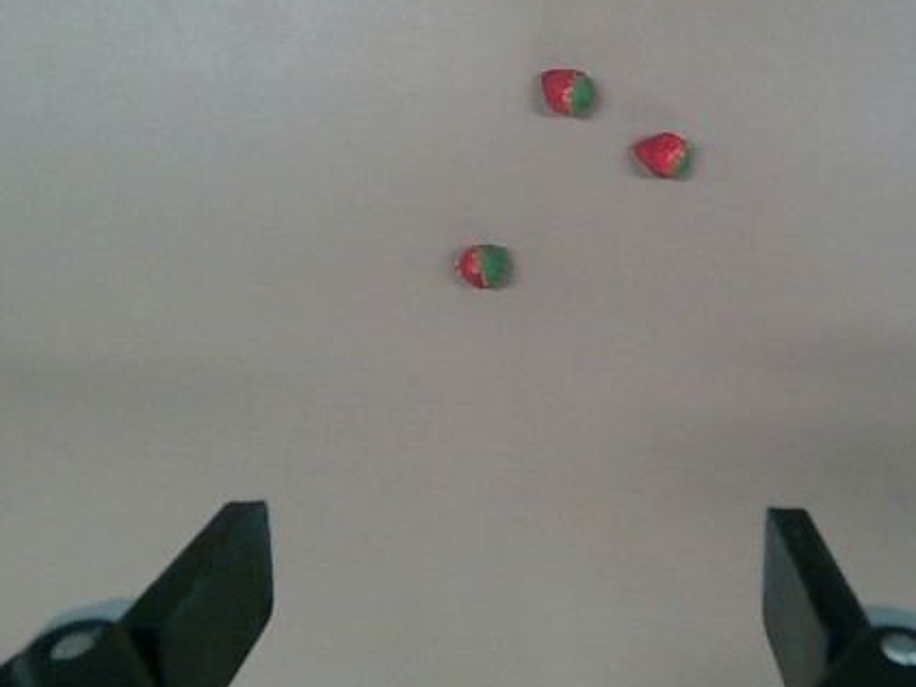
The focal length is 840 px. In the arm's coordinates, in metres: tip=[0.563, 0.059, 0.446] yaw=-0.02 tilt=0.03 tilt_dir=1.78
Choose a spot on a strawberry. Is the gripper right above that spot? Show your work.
Strawberry: at (568, 92)
Spot straight below the gripper: (565, 250)
Error right in the picture ≈ 0.005 m
Error up in the picture ≈ 0.112 m
Picture right, in the arm's axes = (cos(yaw), sin(yaw)) = (cos(-0.02), sin(-0.02)) = (1.000, -0.020)
Picture up, in the arm's axes = (-sin(yaw), cos(yaw)) = (0.020, 1.000)
Move = error right × picture right + error up × picture up = 0.005 × (1.000, -0.020) + 0.112 × (0.020, 1.000) = (0.007, 0.112) m
Goal = tip + move = (0.563, 0.059) + (0.007, 0.112) = (0.570, 0.171) m
Distance to move = √(0.007² + 0.112²) = 0.112 m
Lined up (within 0.02 m)? 0.112 ≥ 0.02, so no
